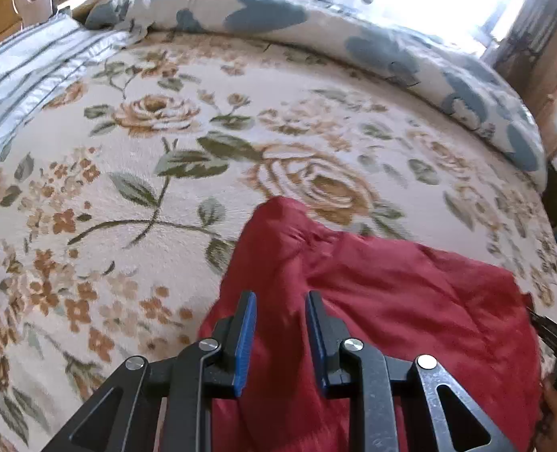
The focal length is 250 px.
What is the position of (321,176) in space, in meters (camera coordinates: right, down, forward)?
(0.055, -0.064, 0.316)

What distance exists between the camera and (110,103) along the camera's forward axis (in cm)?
31.4

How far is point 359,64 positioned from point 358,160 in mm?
420

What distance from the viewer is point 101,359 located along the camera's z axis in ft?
0.491

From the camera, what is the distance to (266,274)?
12.9 centimetres

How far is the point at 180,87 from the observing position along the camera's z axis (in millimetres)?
362

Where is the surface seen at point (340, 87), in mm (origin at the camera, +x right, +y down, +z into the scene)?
(139, -314, 484)

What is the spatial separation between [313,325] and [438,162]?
1.604 feet

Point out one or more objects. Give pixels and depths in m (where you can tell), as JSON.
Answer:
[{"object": "red quilted garment", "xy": [392, 292]}, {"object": "striped pillow", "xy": [19, 76]}, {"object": "floral bed cover", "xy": [172, 152], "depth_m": 0.283}]

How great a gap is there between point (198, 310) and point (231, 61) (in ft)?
1.649

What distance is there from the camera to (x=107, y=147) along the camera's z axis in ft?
0.875

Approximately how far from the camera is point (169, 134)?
11.73 inches

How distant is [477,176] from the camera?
45.5 cm

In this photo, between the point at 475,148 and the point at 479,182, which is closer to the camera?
the point at 479,182

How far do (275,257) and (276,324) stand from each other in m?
0.036

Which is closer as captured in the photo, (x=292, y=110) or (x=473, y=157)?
(x=292, y=110)

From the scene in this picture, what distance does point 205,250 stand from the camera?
0.233m

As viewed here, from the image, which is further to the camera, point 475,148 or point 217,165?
point 475,148
